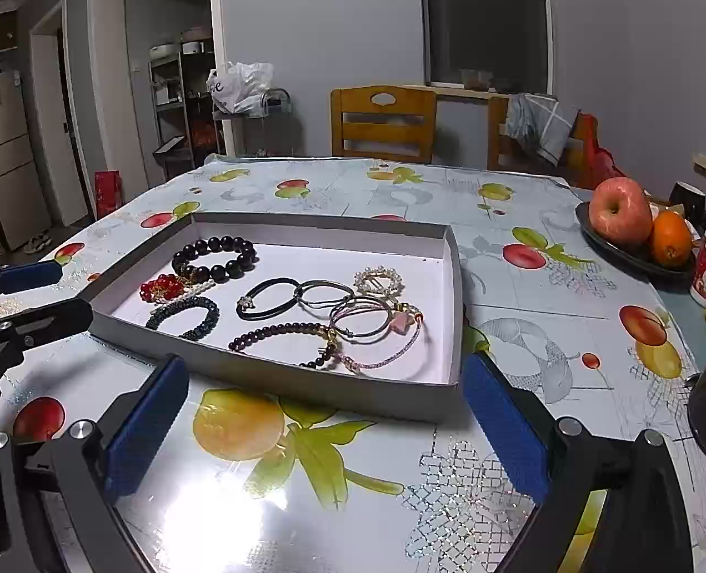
Where along the depth axis is point <228, 129>, counting from the camera in cm? Tell me briefly. -> 144.8 cm from the camera.
How far does point <228, 129> sit from point <208, 191> in cm? Tell me briefly. -> About 113.2 cm.
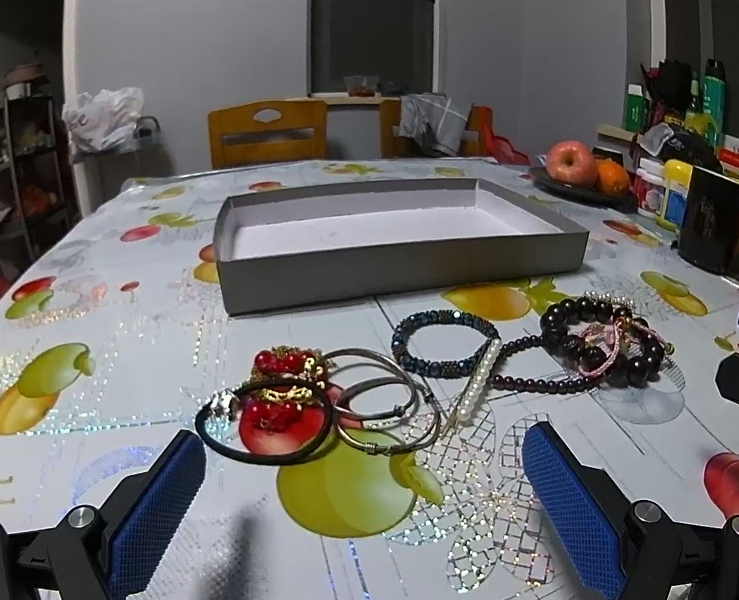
Where along the depth axis is point <556, 16>, counting from the camera in cm? Tell me briefly. -> 109.2 cm from the camera.
How far does point <560, 170> sit from point <379, 376> in cm? Tell me briefly. -> About 52.3 cm.
